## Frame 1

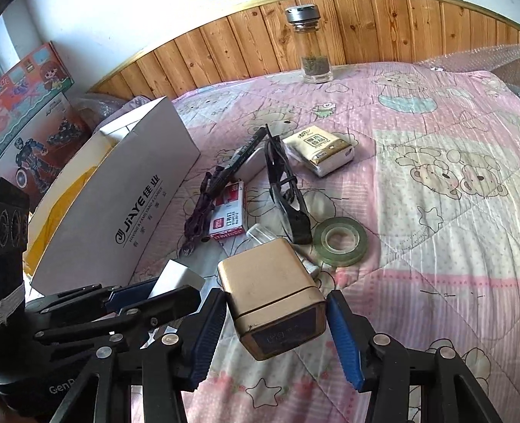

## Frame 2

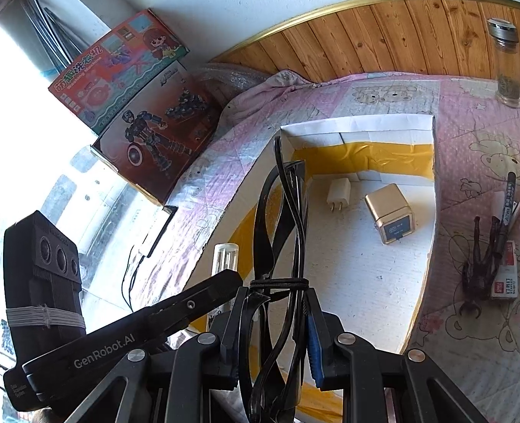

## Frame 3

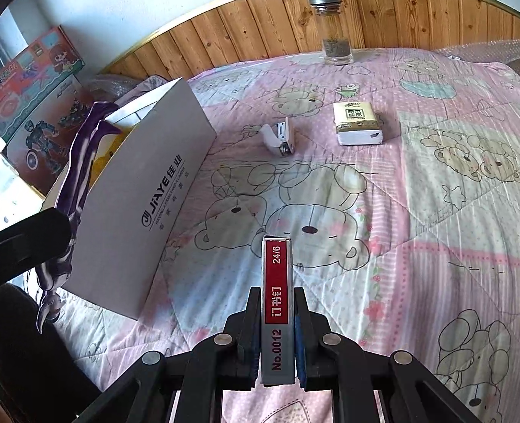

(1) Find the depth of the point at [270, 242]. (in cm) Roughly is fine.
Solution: ~11 cm
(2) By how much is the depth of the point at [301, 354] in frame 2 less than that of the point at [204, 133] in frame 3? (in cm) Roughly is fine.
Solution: 24 cm
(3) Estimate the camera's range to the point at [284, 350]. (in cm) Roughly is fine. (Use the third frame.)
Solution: ~9 cm
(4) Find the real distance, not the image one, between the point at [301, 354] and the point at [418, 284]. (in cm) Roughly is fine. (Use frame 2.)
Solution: ~20 cm
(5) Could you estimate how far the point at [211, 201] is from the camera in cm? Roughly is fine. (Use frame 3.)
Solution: ~29 cm
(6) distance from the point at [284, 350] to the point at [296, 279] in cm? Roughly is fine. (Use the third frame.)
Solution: ~11 cm
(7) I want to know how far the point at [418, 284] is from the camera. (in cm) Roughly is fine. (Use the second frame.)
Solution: ~21 cm
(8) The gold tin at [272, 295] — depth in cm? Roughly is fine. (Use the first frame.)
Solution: ~11 cm
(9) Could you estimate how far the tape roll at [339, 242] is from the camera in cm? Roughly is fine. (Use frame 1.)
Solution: ~20 cm
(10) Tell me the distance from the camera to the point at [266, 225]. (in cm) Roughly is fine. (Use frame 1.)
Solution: ~24 cm
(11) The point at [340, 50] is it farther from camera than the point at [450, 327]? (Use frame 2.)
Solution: Yes
